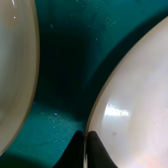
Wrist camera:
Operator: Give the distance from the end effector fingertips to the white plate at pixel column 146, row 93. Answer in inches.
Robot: about 2.0 in
